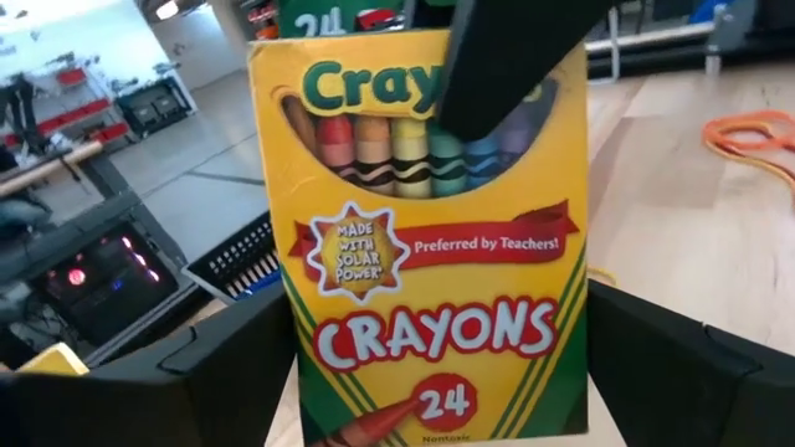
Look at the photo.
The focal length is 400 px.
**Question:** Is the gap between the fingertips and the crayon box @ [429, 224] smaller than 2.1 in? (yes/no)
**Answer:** Yes.

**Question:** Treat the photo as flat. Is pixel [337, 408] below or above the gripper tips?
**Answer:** Below.

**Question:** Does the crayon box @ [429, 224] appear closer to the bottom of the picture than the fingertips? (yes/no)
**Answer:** No.

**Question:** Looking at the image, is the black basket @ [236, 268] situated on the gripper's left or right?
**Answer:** Left.

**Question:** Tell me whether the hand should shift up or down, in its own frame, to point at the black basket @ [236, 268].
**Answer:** Down.

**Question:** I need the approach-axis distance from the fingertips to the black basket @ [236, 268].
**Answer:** 21.2 cm.

